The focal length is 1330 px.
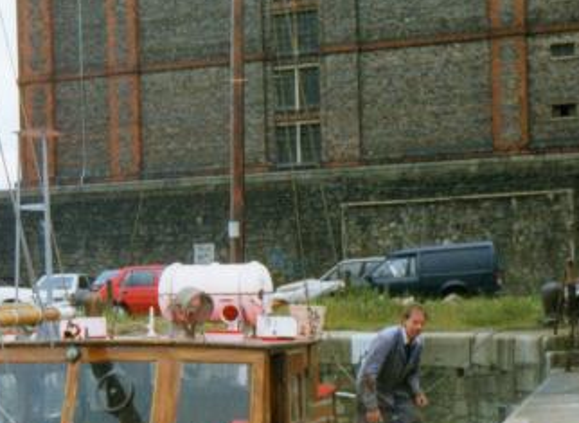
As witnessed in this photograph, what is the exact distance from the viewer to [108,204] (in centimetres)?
4017

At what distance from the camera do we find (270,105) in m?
44.5

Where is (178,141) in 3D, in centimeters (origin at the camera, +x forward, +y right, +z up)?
(4480, -373, 237)

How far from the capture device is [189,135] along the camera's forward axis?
44618 mm

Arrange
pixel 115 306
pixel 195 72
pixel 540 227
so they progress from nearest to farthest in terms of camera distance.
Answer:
pixel 115 306 < pixel 540 227 < pixel 195 72

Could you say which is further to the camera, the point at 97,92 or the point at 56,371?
the point at 97,92

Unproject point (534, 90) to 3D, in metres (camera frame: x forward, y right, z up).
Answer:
(42.04, 7.59, 3.73)

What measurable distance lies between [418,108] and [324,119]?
305cm

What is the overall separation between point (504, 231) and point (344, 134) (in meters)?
7.96

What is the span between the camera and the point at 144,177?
4506 centimetres

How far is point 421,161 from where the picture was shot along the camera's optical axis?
42.7 meters

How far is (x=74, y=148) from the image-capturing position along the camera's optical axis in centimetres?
4575

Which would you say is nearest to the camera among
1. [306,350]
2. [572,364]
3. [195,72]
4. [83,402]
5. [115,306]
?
[83,402]

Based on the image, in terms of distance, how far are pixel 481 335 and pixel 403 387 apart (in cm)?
954

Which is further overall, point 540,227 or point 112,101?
point 112,101

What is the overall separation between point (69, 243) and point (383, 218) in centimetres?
967

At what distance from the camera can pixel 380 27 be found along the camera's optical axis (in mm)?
43225

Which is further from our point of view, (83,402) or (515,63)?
(515,63)

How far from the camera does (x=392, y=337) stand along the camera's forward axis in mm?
11727

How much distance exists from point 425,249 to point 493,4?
13.6m

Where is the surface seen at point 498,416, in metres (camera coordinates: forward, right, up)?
(20.22, 3.15, -3.09)

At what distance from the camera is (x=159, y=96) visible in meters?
45.2

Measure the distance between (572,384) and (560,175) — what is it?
19381 millimetres
